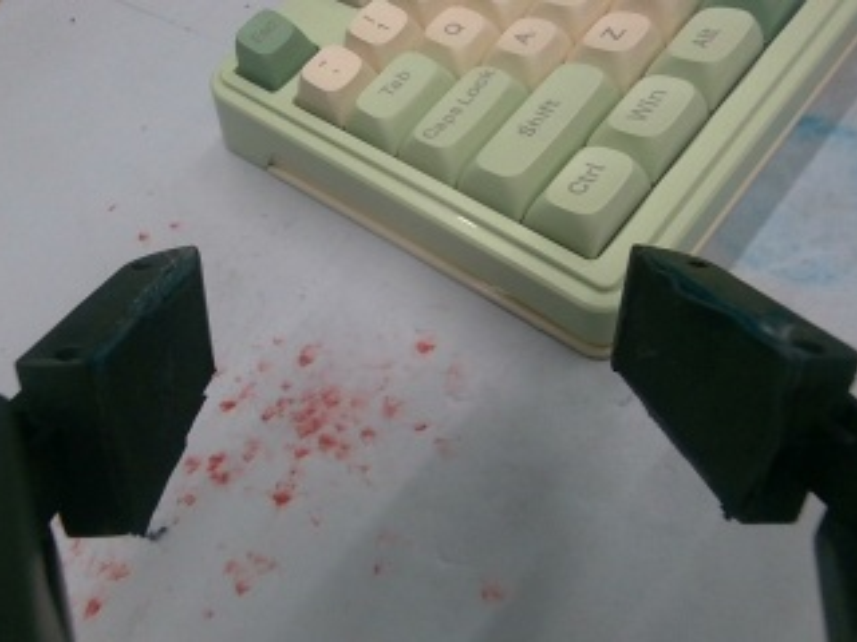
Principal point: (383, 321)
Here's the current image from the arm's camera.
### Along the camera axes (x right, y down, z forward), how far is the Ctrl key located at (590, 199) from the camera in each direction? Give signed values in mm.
(42, -25, 119)

